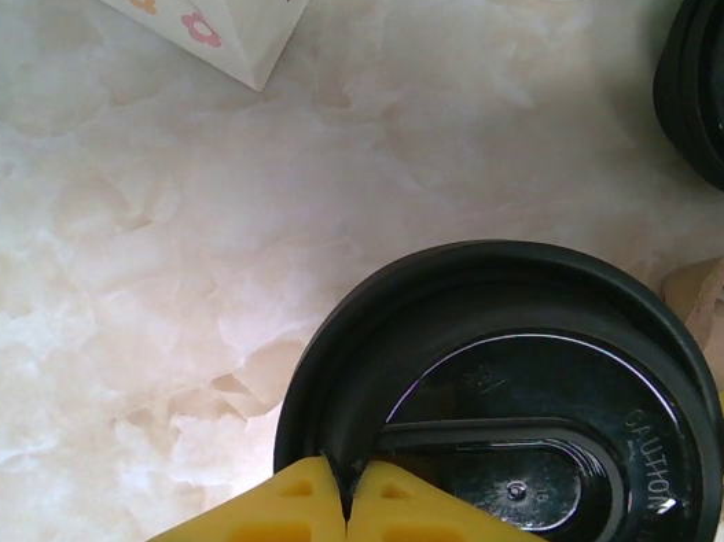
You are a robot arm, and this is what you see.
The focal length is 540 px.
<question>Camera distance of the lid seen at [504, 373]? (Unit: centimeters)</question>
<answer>9.5 cm</answer>
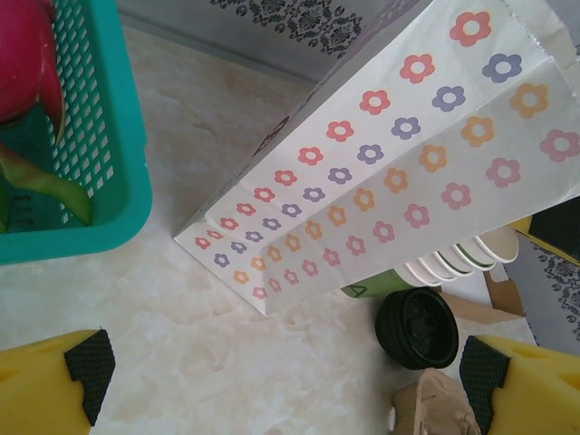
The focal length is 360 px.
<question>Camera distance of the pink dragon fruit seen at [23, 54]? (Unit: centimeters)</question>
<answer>21.1 cm</answer>
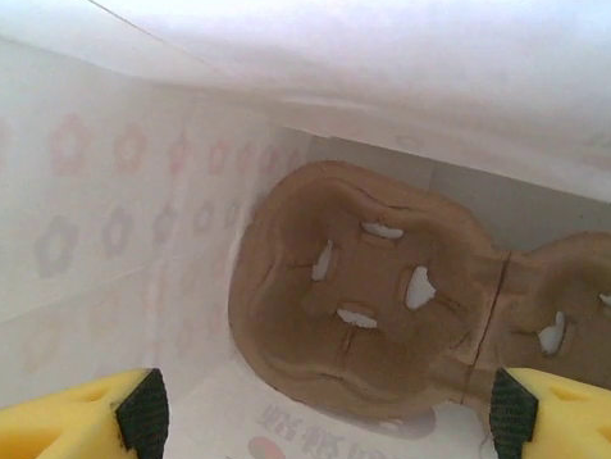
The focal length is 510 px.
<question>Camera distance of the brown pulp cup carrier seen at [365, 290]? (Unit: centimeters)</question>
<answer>26.0 cm</answer>
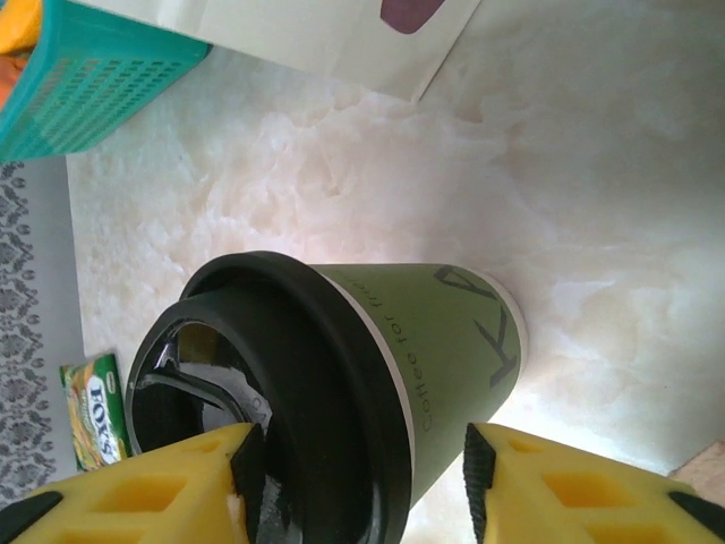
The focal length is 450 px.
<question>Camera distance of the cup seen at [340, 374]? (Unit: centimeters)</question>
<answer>9.0 cm</answer>
